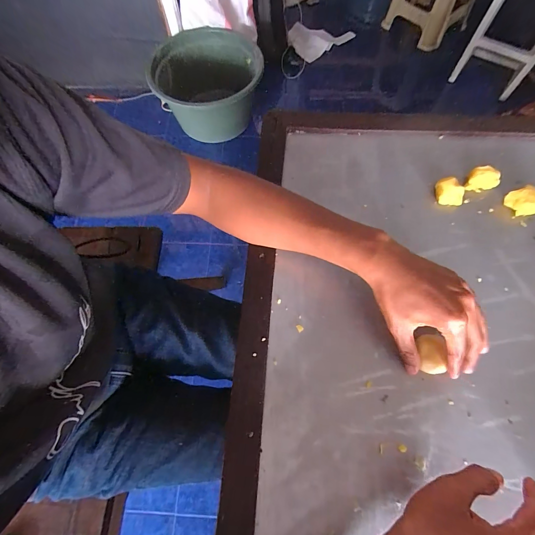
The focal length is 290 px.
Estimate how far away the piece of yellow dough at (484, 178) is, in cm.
39.1
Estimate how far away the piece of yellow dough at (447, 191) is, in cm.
38.5
